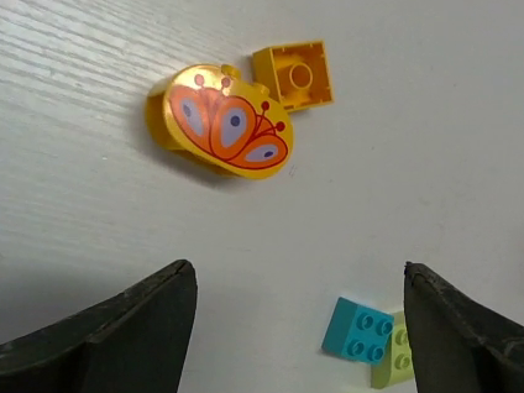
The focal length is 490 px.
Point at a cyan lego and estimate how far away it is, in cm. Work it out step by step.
Position in the image: (359, 330)
Endpoints: (331, 323), (387, 344)
Span in the image = √((387 - 331)² + (344 - 323)²) = 60 px
Real span ≈ 3.7 cm
Depth = focal length · real span / span in the image = 490 · 3.7 / 60 = 30.2 cm
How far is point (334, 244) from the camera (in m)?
0.287
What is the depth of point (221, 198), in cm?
24.6
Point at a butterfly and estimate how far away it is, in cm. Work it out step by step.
Position in the image: (224, 126)
Endpoints: (172, 88), (286, 157)
Span in the image = √((286 - 172)² + (157 - 88)²) = 133 px
Real span ≈ 5.9 cm
Depth = focal length · real span / span in the image = 490 · 5.9 / 133 = 21.7 cm
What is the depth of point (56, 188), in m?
0.205
